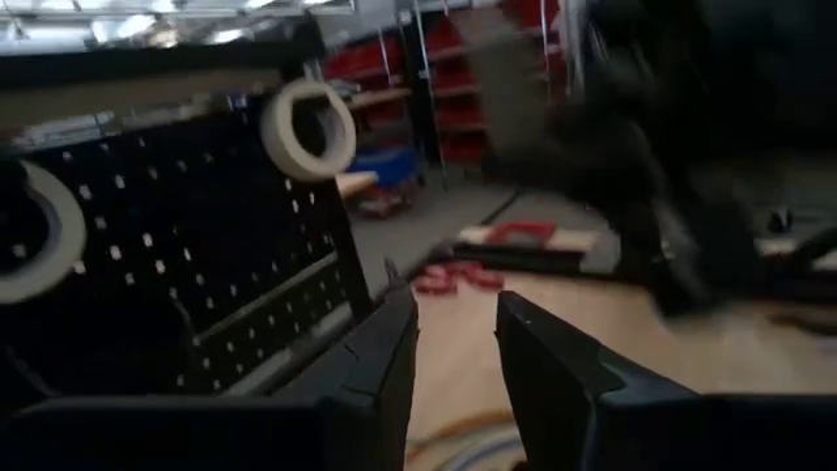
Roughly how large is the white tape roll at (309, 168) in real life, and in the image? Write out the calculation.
Real span ≈ 11.9 cm
Opposite edges: (307, 80), (307, 179)
Span in pixels = 179 − 80 = 99 px
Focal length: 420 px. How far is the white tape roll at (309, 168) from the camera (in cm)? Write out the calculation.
Depth = focal length × real span / span in pixels = 420 × 11.9 / 99 = 50.5 cm
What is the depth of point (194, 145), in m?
0.485
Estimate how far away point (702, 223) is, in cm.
15.9
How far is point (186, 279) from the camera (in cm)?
48.3
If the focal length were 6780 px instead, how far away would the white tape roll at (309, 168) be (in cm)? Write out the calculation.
Depth = focal length × real span / span in pixels = 6780 × 11.9 / 99 = 815.0 cm
